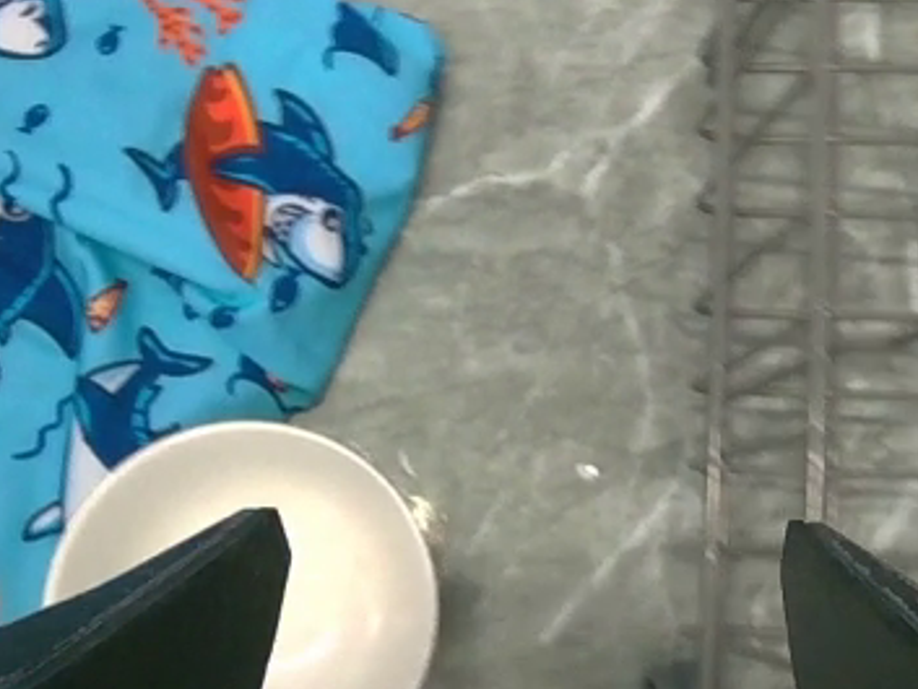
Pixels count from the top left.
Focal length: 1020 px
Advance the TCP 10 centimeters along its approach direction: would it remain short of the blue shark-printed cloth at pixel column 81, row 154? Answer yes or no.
yes
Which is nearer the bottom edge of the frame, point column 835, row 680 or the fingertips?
point column 835, row 680
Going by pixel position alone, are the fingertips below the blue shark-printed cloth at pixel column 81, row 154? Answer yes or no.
yes
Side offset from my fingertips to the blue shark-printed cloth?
left by 15.7 centimeters
